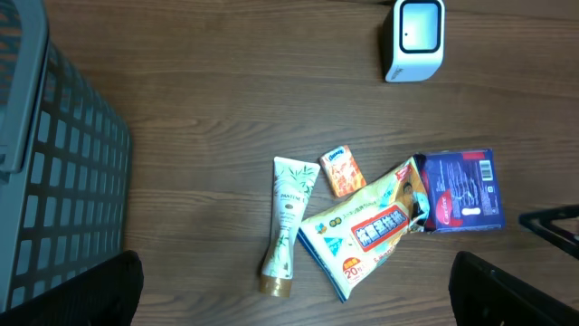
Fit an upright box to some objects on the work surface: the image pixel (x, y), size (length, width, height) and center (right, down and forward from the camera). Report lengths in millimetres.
wet wipes pack: [348, 240], [213, 127, 78], [133, 98, 458] mm
white green tube: [294, 181], [205, 71, 52], [-6, 94, 461] mm

